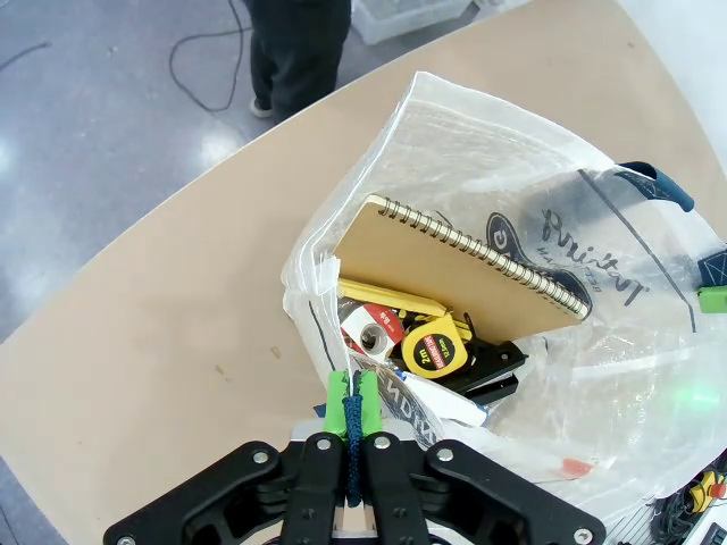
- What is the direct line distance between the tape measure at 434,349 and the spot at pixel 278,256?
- 17.5 centimetres.
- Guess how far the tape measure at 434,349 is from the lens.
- 34.2 centimetres.
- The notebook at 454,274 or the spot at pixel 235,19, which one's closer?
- The notebook at 454,274.
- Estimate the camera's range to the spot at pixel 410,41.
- 138.4 centimetres.
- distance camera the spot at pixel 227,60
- 125.7 centimetres.
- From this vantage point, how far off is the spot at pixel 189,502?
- 7.8 centimetres.
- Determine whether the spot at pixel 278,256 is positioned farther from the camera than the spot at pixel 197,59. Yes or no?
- No.
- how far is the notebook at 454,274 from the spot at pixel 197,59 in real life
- 139.4 centimetres.
